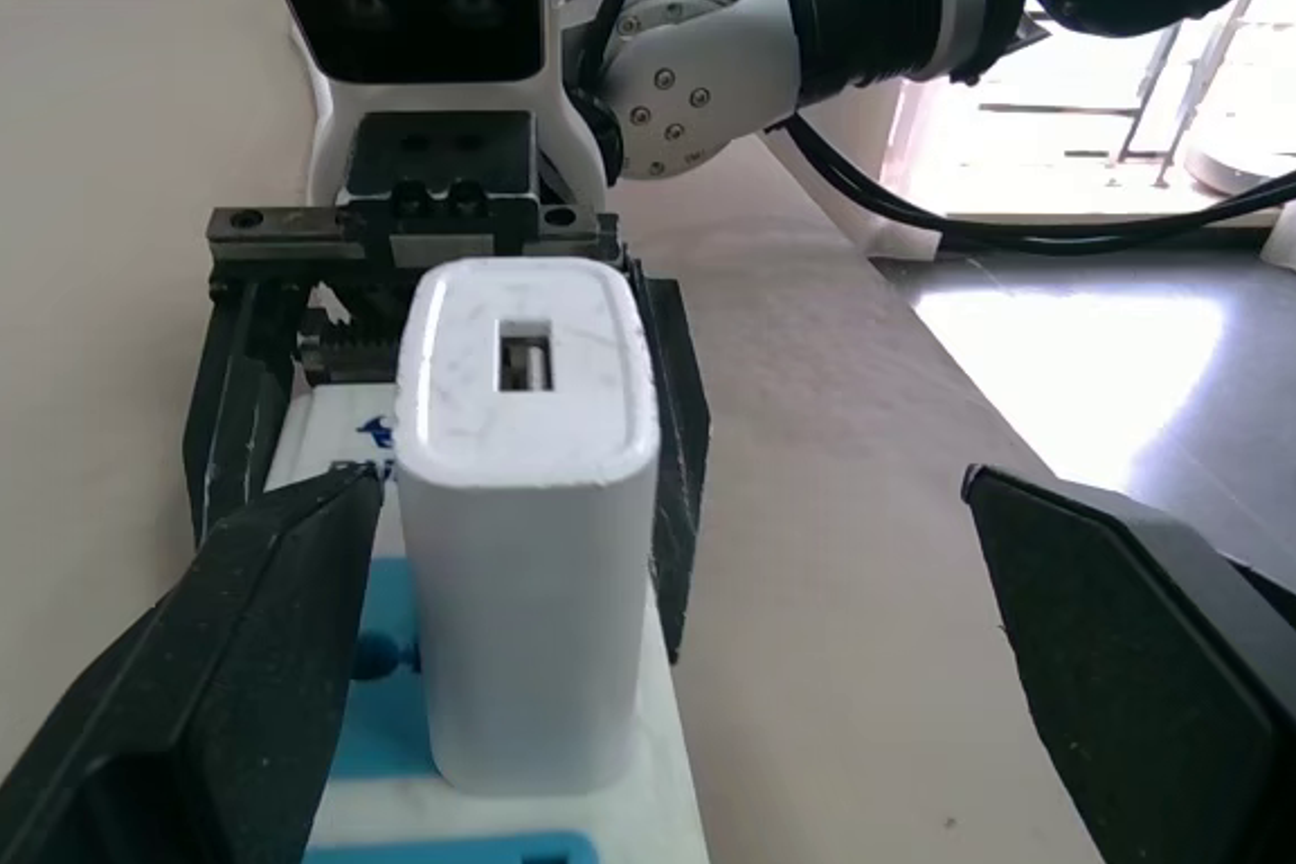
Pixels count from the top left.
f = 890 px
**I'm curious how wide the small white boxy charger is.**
Approximately 2.3 centimeters.

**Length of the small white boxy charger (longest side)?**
About 6.1 centimeters.

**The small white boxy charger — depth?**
Roughly 9.3 centimeters.

